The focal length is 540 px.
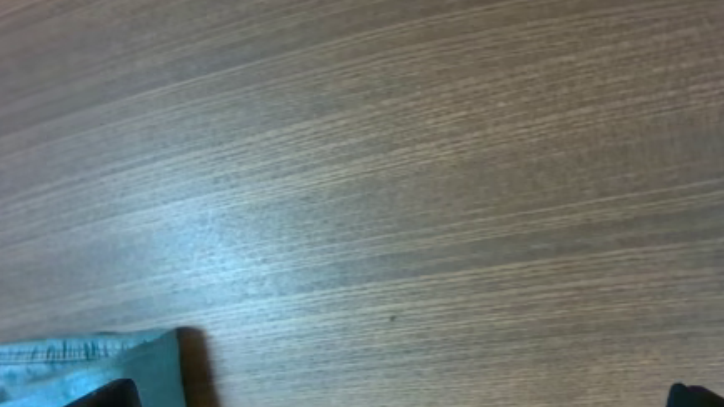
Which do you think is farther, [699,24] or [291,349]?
[291,349]

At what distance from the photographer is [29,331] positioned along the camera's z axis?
0.36 m

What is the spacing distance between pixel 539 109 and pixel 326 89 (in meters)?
0.11

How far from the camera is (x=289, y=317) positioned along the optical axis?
0.991 ft

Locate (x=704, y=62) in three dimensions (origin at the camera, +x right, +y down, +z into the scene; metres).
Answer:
(0.158, -0.065, 0.235)

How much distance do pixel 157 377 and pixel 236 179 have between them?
11.9 cm

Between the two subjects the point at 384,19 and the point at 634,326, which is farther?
the point at 384,19

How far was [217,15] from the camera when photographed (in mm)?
323

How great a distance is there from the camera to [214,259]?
0.32 m

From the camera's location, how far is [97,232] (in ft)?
1.14

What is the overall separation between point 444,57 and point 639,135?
0.10 metres

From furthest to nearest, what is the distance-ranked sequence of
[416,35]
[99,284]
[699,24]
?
[99,284]
[416,35]
[699,24]

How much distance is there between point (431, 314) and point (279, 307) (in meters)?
0.09

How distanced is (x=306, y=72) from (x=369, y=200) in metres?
0.08

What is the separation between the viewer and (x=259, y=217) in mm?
310

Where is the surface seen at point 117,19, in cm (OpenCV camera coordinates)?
(-14.9, -11.3, 34.7)

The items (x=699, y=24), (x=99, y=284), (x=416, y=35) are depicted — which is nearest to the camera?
(x=699, y=24)

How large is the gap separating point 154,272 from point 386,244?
145 mm

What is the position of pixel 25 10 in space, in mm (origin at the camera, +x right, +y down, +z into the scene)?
(-216, -125, 371)

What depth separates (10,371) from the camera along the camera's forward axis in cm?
35.2

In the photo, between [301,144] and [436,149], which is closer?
[436,149]

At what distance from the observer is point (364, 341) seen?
28.7cm

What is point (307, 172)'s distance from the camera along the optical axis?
0.30 metres
